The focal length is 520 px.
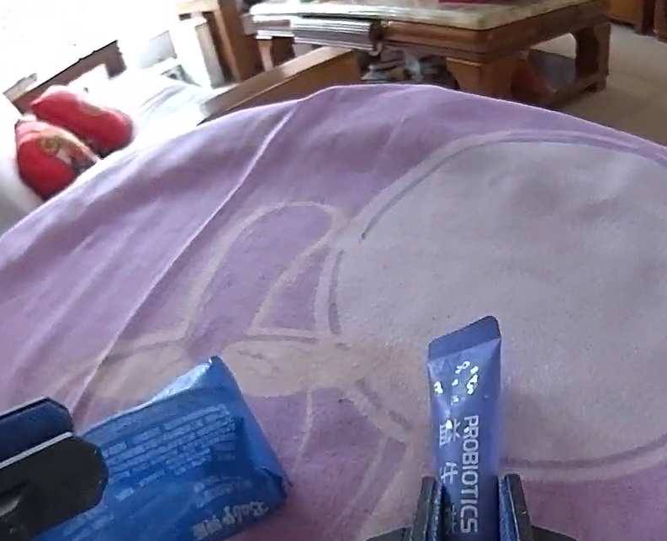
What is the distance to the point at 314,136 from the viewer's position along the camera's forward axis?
0.262 m

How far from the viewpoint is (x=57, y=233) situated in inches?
11.18

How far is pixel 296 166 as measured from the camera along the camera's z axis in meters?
0.246

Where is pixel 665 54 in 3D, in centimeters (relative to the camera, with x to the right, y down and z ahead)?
(153.3, -117.8, 206.8)

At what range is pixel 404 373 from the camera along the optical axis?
0.144m

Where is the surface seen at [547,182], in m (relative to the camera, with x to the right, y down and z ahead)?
(0.080, -0.036, 0.188)

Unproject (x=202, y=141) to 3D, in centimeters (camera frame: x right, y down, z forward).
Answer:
(-8.0, -7.8, 29.8)

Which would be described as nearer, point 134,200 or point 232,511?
point 232,511

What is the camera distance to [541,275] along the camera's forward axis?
0.156 metres

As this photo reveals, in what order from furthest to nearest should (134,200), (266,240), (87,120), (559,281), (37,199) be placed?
(87,120) → (37,199) → (134,200) → (266,240) → (559,281)

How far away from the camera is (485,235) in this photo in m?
0.176

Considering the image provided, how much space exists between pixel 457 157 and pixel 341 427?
5.08 inches

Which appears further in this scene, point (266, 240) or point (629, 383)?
point (266, 240)

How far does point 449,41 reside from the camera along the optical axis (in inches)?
56.39

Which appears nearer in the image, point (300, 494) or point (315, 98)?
point (300, 494)

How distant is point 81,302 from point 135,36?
3325 mm

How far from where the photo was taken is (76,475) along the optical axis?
98 mm

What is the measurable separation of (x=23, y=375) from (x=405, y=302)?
17.0 cm

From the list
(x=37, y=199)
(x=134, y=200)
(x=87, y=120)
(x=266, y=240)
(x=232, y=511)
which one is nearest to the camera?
(x=232, y=511)

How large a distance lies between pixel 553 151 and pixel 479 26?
52.66 inches

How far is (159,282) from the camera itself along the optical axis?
213 millimetres

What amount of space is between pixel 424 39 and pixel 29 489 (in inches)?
64.88

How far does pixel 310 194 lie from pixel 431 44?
1.468m
